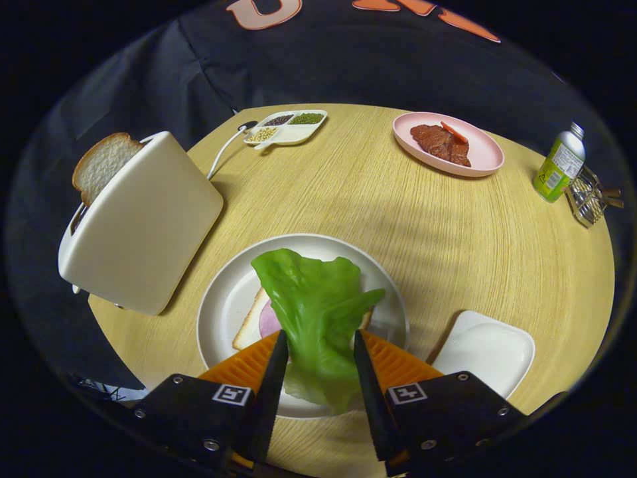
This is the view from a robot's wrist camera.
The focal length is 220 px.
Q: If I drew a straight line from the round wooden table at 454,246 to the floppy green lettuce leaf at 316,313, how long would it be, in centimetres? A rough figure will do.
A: 18 centimetres.
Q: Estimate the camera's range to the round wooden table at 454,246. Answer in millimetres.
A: 209 millimetres.
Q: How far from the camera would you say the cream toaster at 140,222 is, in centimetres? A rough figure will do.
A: 16 centimetres.
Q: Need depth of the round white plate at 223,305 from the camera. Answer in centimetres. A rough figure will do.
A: 20 centimetres.
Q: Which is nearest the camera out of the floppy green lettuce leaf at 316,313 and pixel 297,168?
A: The floppy green lettuce leaf at 316,313.
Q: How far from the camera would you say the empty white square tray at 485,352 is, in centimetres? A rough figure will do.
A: 13 centimetres.
